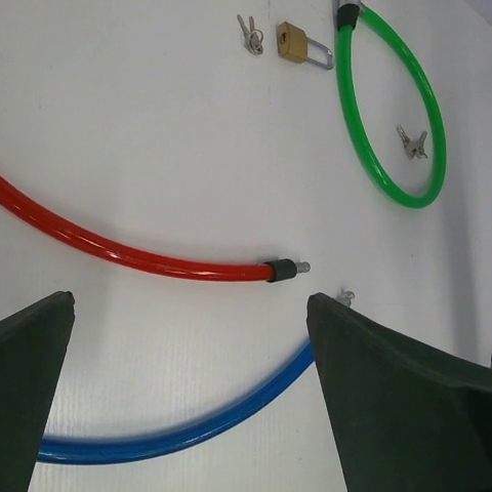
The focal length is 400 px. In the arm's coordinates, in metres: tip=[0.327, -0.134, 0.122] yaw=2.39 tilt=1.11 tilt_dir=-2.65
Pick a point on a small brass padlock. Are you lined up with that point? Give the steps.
Small brass padlock: at (294, 41)
Spot straight below the gripper: (89, 303)
Offset right in the image ≈ 0.172 m
Offset up in the image ≈ 0.232 m
Image right, in the arm's axes = (cos(yaw), sin(yaw)) = (cos(2.39), sin(2.39)) = (-0.731, 0.683)
Image up, in the arm's axes = (-sin(yaw), cos(yaw)) = (-0.683, -0.731)
Move = offset right × image right + offset up × image up = 0.172 × (-0.731, 0.683) + 0.232 × (-0.683, -0.731) = (-0.284, -0.052) m
New position = tip + move = (0.327, -0.134) + (-0.284, -0.052) = (0.043, -0.186) m
Distance to move = √((-0.284)² + (-0.052)²) = 0.289 m
Lined up (within 0.02 m)? 0.289 ≥ 0.02, so no
